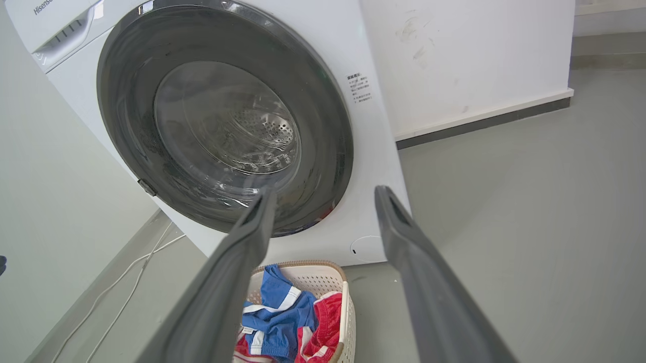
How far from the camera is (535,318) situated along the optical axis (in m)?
0.479

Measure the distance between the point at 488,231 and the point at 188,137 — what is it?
78.2 cm

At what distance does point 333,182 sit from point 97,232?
125.1 centimetres

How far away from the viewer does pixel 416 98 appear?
38.44 inches

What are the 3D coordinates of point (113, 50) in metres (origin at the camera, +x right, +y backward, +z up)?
(-0.327, -0.381, 0.205)

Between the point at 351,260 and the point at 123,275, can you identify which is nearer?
the point at 351,260

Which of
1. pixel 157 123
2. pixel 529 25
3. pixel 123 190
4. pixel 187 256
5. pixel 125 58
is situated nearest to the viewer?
pixel 125 58

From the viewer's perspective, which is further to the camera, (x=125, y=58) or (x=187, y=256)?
(x=187, y=256)

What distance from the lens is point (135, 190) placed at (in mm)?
1296

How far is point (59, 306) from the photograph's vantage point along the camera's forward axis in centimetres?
95.7

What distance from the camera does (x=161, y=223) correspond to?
54.96 inches

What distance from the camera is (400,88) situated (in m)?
0.962

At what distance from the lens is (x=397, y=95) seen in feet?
3.213

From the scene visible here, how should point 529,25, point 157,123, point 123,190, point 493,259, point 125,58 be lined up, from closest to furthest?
point 125,58, point 157,123, point 493,259, point 529,25, point 123,190

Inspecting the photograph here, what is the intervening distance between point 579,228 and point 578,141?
37.5 centimetres

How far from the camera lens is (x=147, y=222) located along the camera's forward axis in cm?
133.5

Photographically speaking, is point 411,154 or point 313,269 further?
point 411,154

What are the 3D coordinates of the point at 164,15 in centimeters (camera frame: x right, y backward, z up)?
(-21.2, -33.0, 22.5)

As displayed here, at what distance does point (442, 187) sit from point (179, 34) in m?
0.824

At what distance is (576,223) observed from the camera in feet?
1.921

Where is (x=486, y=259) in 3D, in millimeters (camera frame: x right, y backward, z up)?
(408, -605, -196)

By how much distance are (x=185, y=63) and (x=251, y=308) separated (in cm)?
51.4

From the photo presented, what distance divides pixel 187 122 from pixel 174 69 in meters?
0.120
